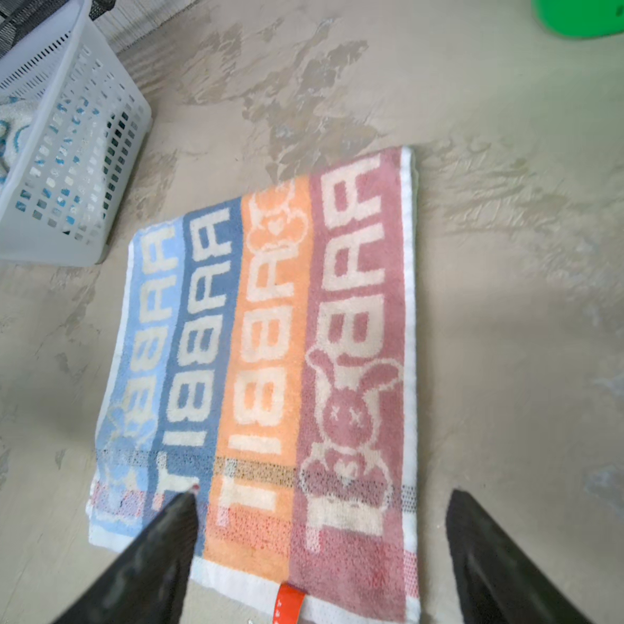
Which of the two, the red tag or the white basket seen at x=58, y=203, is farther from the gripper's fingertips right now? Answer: the white basket
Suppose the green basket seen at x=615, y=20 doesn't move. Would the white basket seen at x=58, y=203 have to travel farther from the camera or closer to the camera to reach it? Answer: closer
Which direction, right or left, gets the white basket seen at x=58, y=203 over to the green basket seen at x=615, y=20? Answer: right
